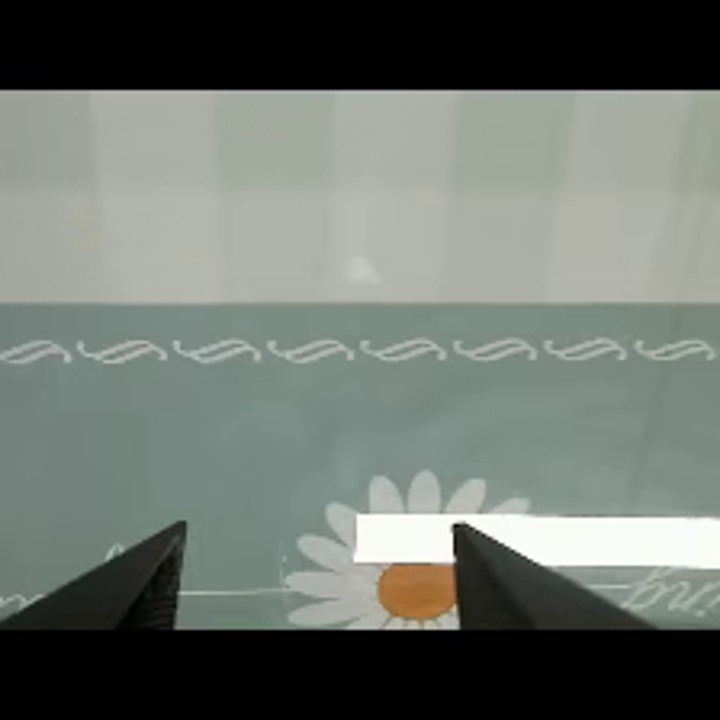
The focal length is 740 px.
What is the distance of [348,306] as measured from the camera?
279mm

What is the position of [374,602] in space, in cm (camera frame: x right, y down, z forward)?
(2.9, 9.3, 33.8)

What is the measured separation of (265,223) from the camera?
26.4 cm

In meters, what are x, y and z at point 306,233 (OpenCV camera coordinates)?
(-0.002, -0.061, 0.266)

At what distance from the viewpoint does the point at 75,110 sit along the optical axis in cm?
24.5

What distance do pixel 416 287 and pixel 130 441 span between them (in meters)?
0.129

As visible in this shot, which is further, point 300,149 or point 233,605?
point 233,605

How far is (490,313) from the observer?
0.930 ft

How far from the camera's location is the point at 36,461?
29.9 cm

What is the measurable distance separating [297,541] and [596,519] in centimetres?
13.2

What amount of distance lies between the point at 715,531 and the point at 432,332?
16.5 centimetres

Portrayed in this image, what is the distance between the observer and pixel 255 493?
1.020 ft

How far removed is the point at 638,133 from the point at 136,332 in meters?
0.194

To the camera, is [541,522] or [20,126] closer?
[20,126]

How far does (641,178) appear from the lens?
266 millimetres

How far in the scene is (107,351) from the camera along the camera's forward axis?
281 millimetres

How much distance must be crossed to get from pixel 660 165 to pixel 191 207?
168 millimetres

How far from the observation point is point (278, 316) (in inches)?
10.98

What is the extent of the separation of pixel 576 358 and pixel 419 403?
0.065 metres

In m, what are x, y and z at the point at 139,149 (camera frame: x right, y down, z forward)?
(-0.059, -0.086, 0.251)
